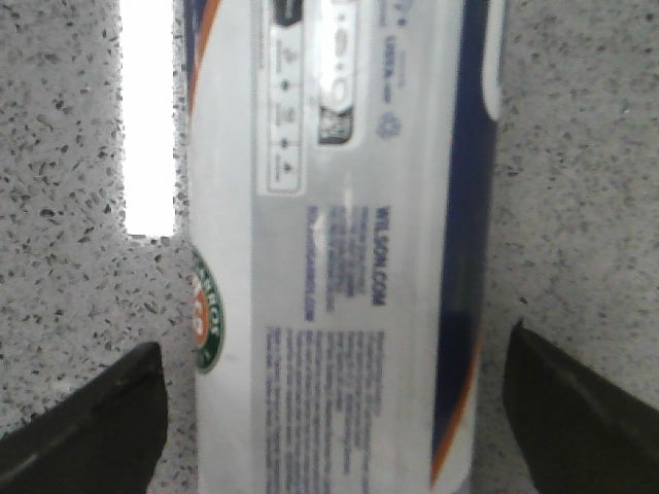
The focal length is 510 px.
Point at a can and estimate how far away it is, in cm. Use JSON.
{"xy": [344, 113], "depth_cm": 8.1}
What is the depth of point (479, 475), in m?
0.189
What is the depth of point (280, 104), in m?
0.081
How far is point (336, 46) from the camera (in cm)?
7.9
